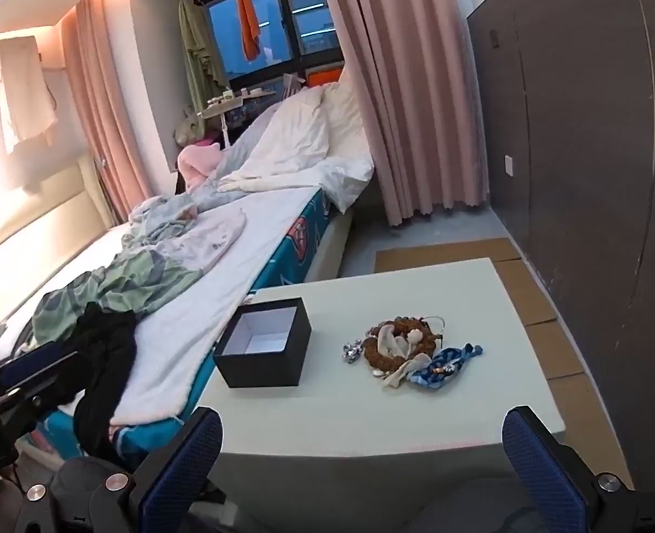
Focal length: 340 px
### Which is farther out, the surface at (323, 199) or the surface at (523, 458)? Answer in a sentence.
The surface at (323, 199) lies farther out.

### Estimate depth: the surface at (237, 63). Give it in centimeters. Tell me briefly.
264 cm from the camera.

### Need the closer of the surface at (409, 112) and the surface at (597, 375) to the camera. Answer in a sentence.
The surface at (597, 375) is nearer.

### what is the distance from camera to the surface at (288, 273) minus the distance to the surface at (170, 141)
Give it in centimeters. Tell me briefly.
-136 cm, approximately.

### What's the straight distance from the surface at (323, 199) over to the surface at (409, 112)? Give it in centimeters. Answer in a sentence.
That's roughly 74 cm.

